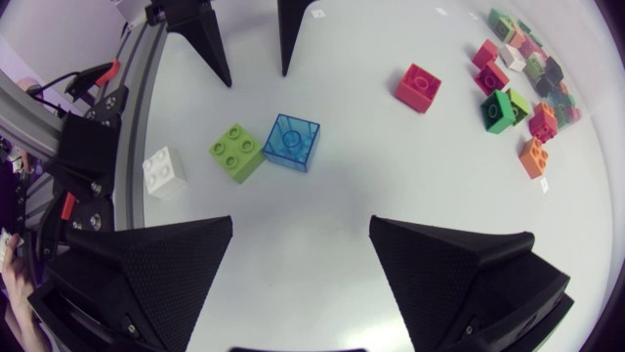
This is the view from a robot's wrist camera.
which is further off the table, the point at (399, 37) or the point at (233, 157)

The point at (233, 157).

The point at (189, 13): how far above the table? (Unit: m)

0.086 metres.

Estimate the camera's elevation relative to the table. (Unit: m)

0.159 metres.

